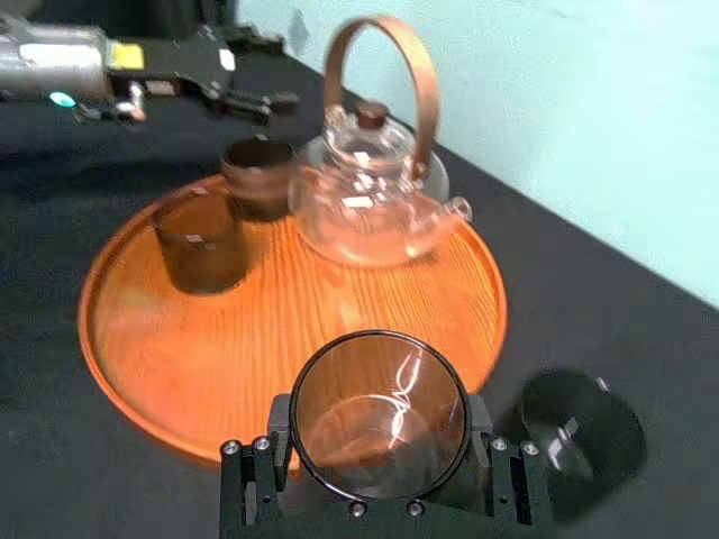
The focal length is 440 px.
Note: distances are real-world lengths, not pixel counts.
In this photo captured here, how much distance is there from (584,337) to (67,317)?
400 millimetres

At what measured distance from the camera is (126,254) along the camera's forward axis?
0.385 m

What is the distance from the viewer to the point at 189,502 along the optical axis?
24.1cm

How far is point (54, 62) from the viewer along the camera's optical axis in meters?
0.328

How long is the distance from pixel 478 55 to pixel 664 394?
1.288 feet

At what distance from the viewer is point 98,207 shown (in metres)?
0.443

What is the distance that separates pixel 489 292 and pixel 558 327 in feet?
0.198

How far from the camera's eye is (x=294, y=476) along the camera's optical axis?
25.1 centimetres

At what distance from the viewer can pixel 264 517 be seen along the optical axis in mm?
138

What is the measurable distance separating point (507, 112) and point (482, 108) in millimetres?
36

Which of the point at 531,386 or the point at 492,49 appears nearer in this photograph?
the point at 531,386

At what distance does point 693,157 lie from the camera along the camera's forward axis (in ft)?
1.187

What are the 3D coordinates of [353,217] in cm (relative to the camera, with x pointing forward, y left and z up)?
(35.6, 0.7, 4.8)

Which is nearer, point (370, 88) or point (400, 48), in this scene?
point (400, 48)

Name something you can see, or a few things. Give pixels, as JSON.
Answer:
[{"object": "glass", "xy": [381, 410]}]

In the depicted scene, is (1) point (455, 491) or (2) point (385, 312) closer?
(1) point (455, 491)

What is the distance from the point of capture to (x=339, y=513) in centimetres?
12.2

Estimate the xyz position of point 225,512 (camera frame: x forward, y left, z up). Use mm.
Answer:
(134, 42, -72)
